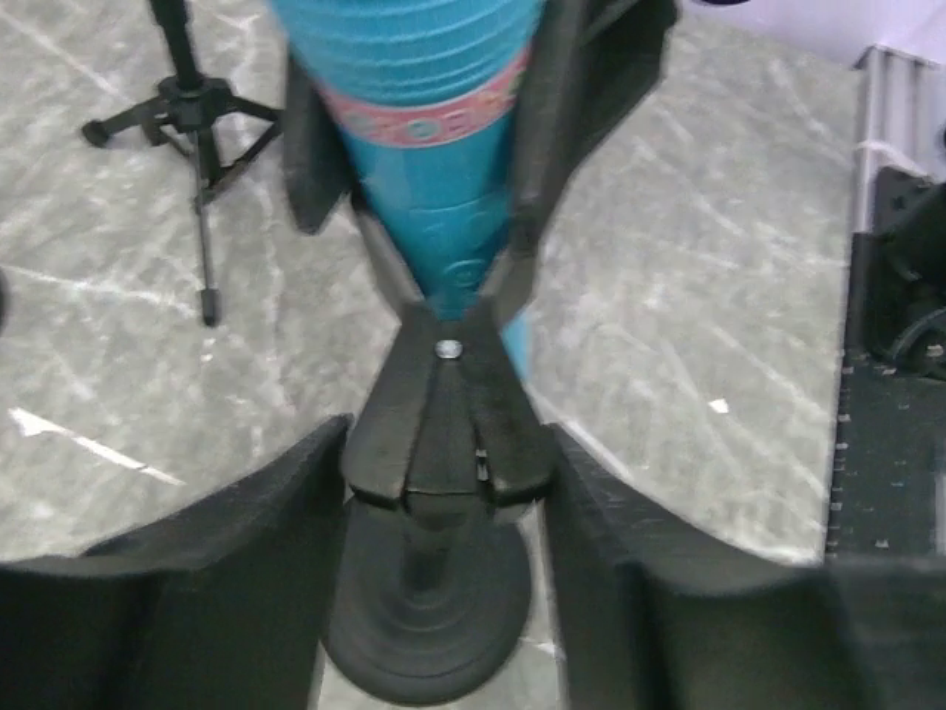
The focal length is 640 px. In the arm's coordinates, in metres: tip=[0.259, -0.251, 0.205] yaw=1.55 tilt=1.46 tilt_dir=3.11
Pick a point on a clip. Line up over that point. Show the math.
Clip: pixel (445, 422)
Going straight down, the gripper lands at: (445, 433)
Gap right in the picture ~ -0.002 m
Gap up in the picture ~ -0.012 m
Picture right, in the arm's axes = (cos(yaw), sin(yaw)) = (cos(1.55), sin(1.55)) = (0.021, 1.000)
Picture up, in the arm's axes = (-sin(yaw), cos(yaw)) = (-1.000, 0.021)
Move = gap right * picture right + gap up * picture up = -0.002 * (0.021, 1.000) + (-0.012) * (-1.000, 0.021) = (0.012, -0.002) m
New position = tip + move = (0.259, -0.251) + (0.012, -0.002) = (0.271, -0.253) m
Distance to move = sqrt(0.012**2 + (-0.002)**2) = 0.012 m
Lined up already (within 0.02 m)? 0.012 < 0.02, so yes
